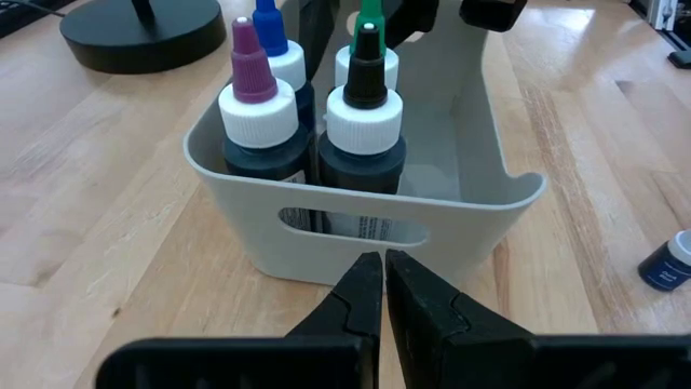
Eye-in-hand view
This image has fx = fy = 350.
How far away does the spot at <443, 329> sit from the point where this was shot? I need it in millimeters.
61mm
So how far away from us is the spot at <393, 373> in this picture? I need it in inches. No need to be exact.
6in
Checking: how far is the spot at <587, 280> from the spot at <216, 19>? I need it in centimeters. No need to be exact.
39cm
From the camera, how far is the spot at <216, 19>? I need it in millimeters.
359mm
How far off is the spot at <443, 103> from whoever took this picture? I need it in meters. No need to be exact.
0.28m
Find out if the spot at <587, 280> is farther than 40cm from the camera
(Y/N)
N
